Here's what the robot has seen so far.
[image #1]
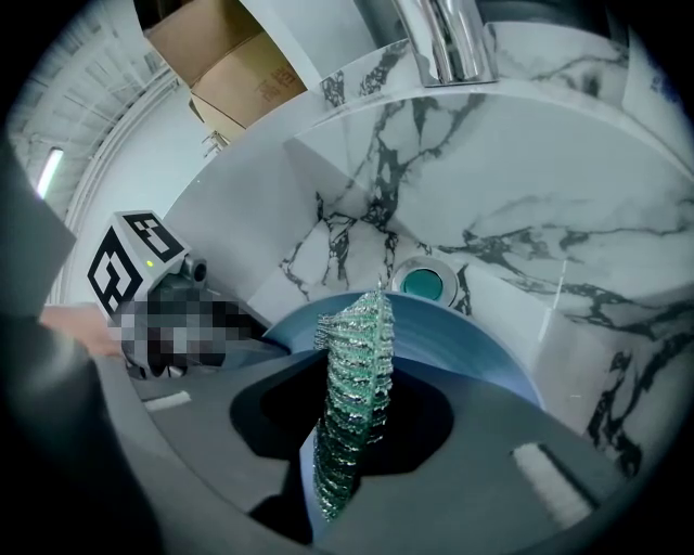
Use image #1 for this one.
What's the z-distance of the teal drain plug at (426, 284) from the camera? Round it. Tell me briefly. Estimated at 14 centimeters.
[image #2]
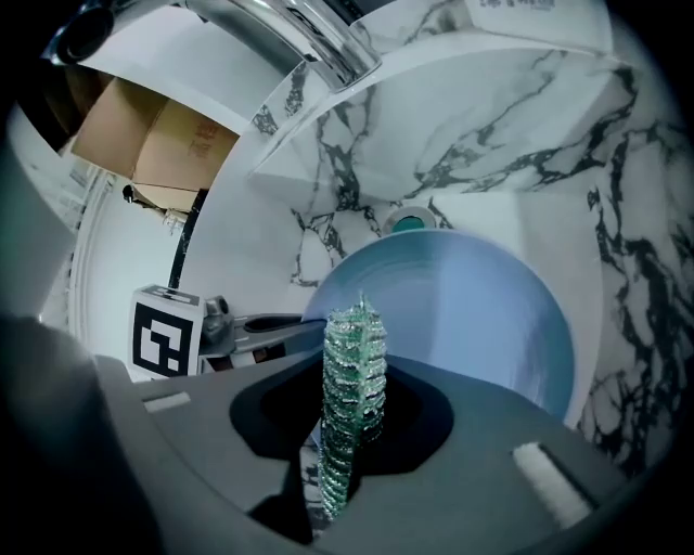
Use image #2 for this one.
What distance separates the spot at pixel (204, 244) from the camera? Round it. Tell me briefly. 17 centimeters or so.
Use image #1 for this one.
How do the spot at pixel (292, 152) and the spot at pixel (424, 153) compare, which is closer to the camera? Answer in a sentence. I'd say the spot at pixel (424, 153).
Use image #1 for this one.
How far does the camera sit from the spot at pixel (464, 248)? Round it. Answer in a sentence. It's about 12 centimeters away.
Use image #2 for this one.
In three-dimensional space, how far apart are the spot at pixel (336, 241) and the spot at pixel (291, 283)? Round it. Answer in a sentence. That's roughly 12 centimeters.
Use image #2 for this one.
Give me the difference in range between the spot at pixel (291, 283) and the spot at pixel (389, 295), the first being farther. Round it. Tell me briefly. 12 centimeters farther.
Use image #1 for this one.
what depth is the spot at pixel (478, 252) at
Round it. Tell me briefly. Close to 11 centimeters.
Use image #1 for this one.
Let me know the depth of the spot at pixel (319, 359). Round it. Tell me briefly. About 7 centimeters from the camera.
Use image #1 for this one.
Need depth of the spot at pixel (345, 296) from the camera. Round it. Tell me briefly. Approximately 12 centimeters.
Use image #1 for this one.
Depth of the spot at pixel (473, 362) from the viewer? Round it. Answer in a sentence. The spot at pixel (473, 362) sits about 8 centimeters away.
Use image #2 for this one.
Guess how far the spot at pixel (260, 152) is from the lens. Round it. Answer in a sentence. The camera is 20 centimeters from the spot at pixel (260, 152).
